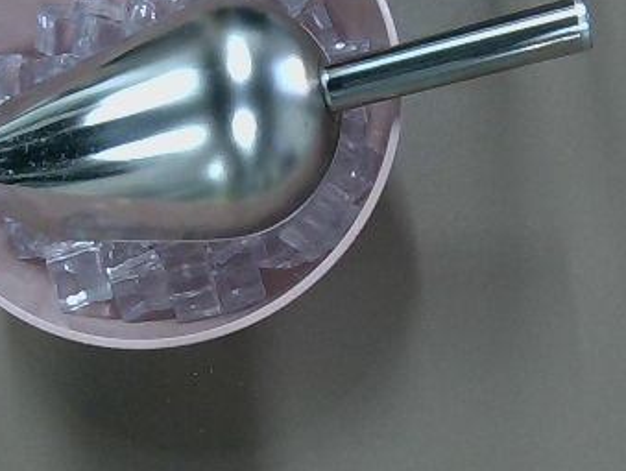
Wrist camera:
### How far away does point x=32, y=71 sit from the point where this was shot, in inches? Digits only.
15.0

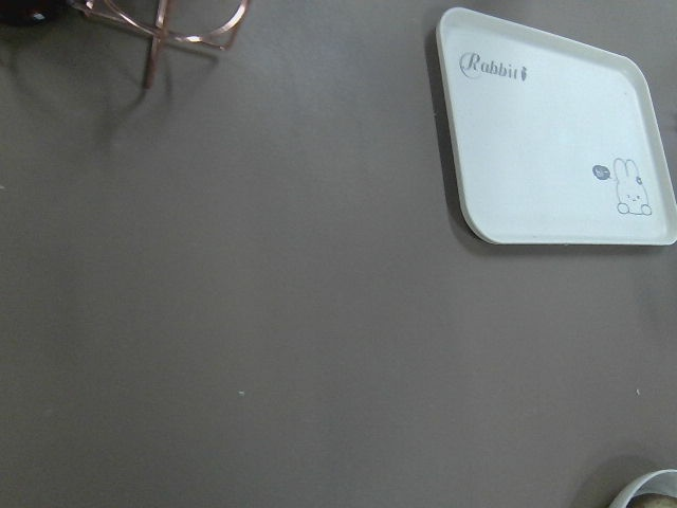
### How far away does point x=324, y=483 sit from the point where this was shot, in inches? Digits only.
12.1

